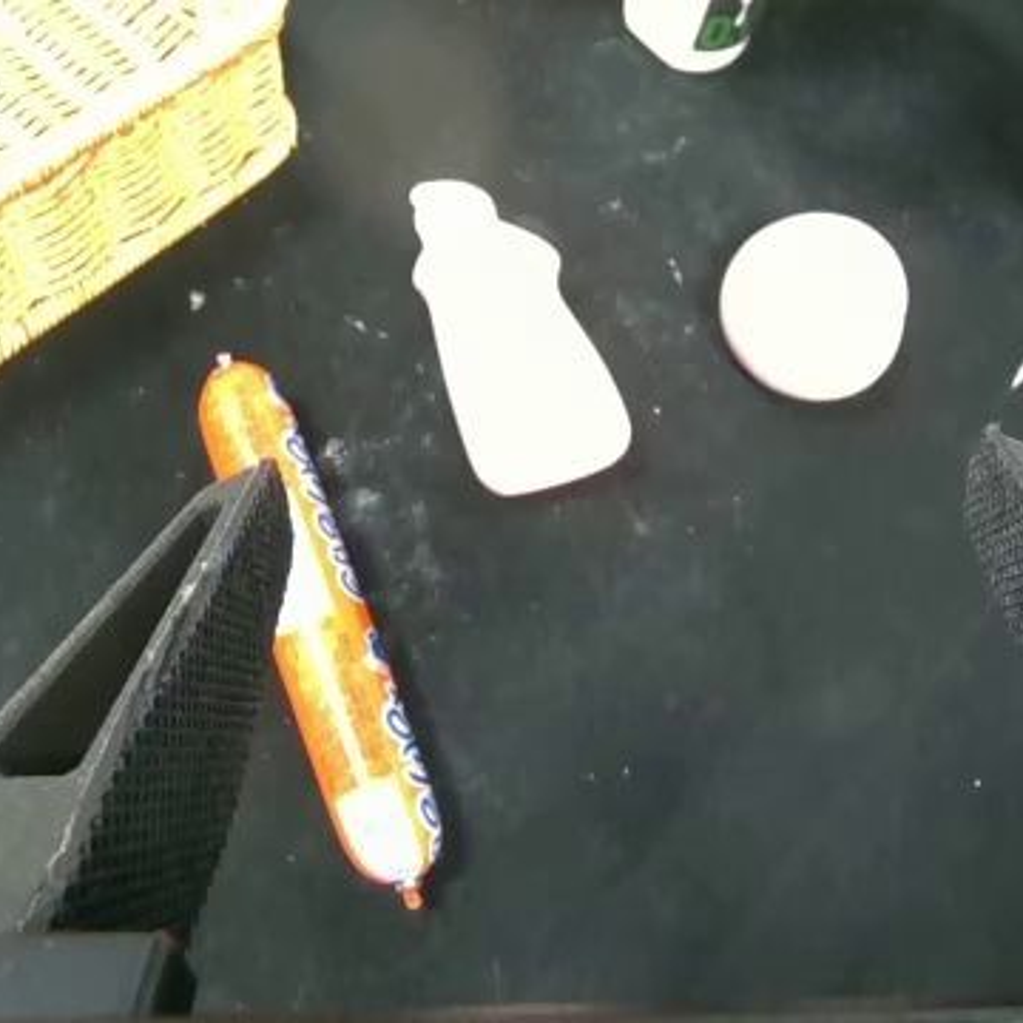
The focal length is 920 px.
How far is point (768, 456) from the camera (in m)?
0.335
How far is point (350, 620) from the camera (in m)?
0.266
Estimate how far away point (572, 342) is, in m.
0.311
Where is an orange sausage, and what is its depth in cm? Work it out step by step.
Position in the image: (328, 643)
Endpoints: (223, 355), (417, 904)
Span in the image = sqrt((417 - 223)^2 + (904 - 355)^2) = 582 px
Actual span ≈ 17.6 cm
Distance from the camera = focal length * actual span / span in the image = 920 * 17.6 / 582 = 27.8 cm
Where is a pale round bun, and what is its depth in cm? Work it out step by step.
Position in the image: (814, 282)
Endpoints: (814, 214), (814, 399)
Span in the image = 399 - 214 = 185 px
Actual span ≈ 6.7 cm
Distance from the camera = focal length * actual span / span in the image = 920 * 6.7 / 185 = 33.3 cm
